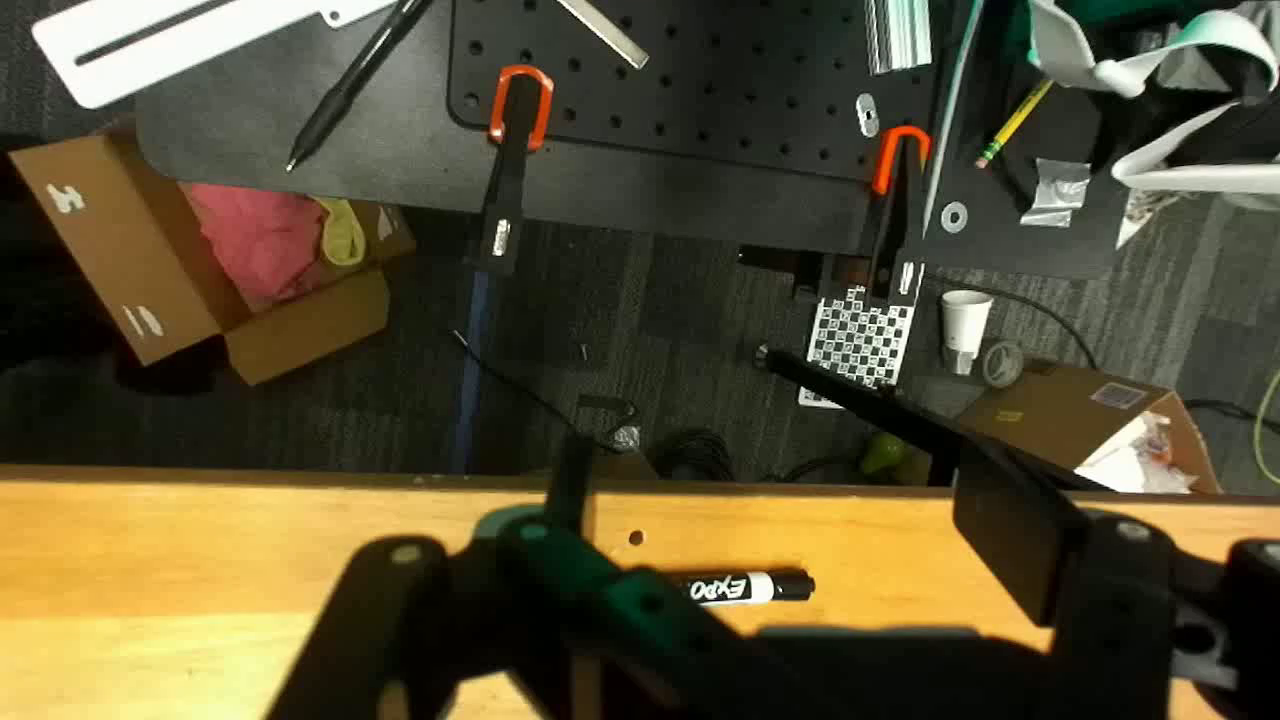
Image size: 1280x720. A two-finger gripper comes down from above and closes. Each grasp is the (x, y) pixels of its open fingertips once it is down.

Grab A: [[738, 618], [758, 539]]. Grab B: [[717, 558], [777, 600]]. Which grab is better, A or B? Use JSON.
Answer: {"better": "A", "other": "slips"}

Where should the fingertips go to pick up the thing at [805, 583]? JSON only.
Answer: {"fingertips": [[744, 608], [755, 550]]}

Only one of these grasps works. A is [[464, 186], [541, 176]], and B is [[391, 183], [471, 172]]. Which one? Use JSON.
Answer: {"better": "A", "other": "misses"}

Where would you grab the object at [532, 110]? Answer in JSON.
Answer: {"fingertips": [[473, 156], [543, 181]]}

